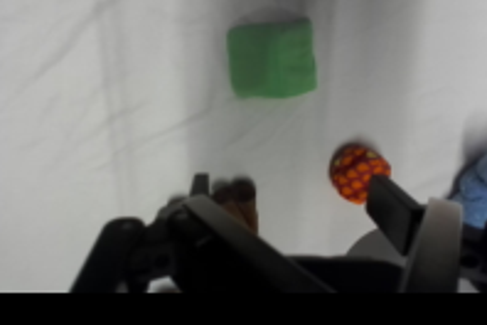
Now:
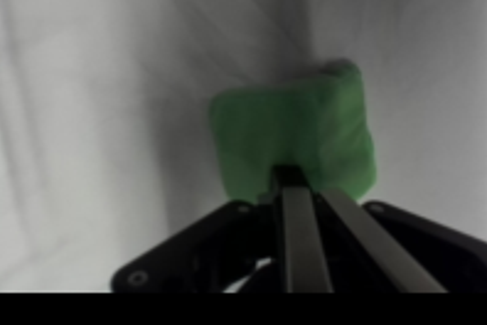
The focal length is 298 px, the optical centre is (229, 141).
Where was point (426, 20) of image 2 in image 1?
out of view
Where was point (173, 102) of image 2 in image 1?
[208, 30]
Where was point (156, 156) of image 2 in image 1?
[196, 60]
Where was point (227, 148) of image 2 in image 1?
[234, 55]
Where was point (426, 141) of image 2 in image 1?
[348, 69]
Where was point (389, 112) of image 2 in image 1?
[328, 49]
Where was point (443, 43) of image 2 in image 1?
[362, 11]
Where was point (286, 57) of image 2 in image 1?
[272, 11]
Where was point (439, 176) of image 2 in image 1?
[353, 90]
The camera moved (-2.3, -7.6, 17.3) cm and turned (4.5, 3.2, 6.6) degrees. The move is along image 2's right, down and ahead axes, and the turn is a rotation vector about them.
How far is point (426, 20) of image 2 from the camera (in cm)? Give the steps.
Match in image 1: out of view, so can't triangulate
Depth ≈ 19.5 cm
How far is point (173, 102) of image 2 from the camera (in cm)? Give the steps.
Match in image 1: (208, 30)
Lens distortion: small
Without the rotation = (208, 30) rotated by (-4.5, -3.2, -6.6) degrees = (181, 59)
Shift in y = 59 - 102 = -43 px
Pixels from centre = 59 - 141 = -82 px
Depth = (focal length × move down - pixels from centre × move ahead) / shift = (298 × (-7.6) - (-82) × 17.3) / (-43) = (-2264.8 - (-1418.6)) / (-43) = -846.2 / (-43) = 19.7 cm
